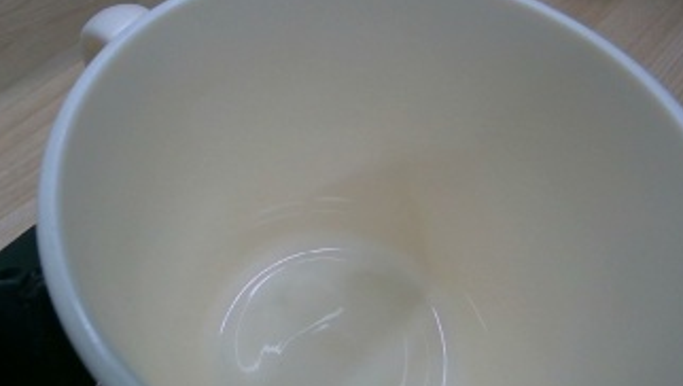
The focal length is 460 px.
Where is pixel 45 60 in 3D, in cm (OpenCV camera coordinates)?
(-12.6, -5.6, 18.8)

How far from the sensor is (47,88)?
0.179 m

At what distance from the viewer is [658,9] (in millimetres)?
256

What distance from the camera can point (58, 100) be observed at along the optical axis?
0.176m

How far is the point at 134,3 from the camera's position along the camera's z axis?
0.712 ft

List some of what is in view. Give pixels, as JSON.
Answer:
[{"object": "mug", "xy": [395, 200]}]

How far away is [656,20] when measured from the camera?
250 millimetres

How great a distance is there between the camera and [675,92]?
0.215m

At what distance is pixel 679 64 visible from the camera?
228 mm

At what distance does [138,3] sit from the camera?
8.56 inches
